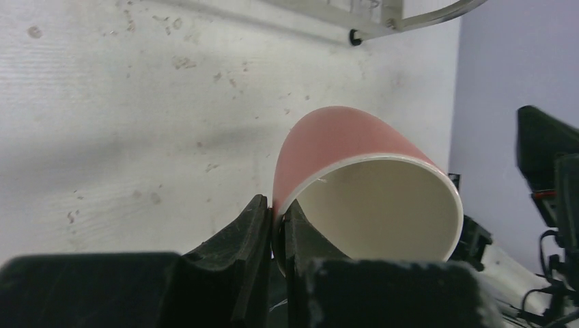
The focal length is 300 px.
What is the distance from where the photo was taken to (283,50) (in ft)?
1.090

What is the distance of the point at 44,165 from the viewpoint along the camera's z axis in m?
0.206

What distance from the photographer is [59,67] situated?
0.204 meters

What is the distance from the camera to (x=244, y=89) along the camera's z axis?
305 mm

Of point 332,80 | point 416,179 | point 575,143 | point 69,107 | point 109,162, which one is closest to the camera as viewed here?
point 416,179

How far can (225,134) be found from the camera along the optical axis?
29.8 cm

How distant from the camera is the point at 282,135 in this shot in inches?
13.69

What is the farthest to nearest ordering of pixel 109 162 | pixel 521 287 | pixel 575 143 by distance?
pixel 521 287
pixel 575 143
pixel 109 162

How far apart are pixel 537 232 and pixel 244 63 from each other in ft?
2.374

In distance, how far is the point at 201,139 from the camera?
0.282 m

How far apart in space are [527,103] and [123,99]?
2.438 feet

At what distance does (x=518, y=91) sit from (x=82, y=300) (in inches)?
31.50

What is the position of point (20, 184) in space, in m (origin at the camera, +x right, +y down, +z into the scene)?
(-0.182, 0.011, 0.199)

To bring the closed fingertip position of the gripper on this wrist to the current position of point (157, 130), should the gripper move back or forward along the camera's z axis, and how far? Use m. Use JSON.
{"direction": "forward", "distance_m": 0.105}

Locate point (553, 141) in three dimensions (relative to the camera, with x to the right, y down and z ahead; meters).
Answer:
(0.273, -0.027, 0.300)

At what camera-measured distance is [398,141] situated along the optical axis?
126 mm

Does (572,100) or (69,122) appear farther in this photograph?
(572,100)

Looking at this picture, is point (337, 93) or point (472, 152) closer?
point (337, 93)

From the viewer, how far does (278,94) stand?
1.100ft

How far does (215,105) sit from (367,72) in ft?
0.852

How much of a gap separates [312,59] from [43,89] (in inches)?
10.57

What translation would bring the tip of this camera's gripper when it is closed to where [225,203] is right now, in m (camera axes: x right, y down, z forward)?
(-0.060, 0.020, 0.160)

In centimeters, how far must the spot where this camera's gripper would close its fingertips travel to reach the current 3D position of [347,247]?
5.5

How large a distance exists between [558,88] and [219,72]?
0.668 metres

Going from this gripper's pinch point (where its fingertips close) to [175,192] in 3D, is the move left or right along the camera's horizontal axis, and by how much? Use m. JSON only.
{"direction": "left", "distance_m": 0.099}

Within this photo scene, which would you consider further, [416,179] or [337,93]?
[337,93]

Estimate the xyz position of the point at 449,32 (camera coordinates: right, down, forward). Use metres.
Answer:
(0.338, -0.282, 0.611)
